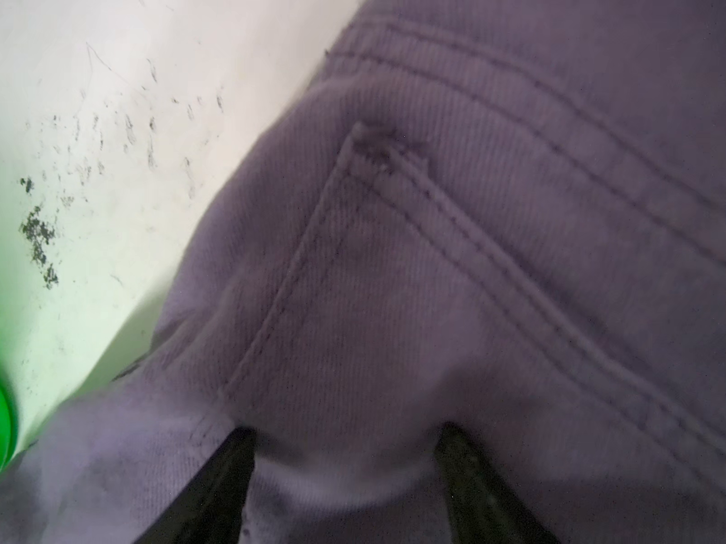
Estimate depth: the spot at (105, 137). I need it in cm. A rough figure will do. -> 15 cm
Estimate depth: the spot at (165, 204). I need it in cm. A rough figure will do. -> 14 cm
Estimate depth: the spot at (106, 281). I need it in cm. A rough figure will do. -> 15 cm
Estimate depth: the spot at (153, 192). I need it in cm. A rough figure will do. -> 14 cm
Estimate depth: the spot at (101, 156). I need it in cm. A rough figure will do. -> 15 cm
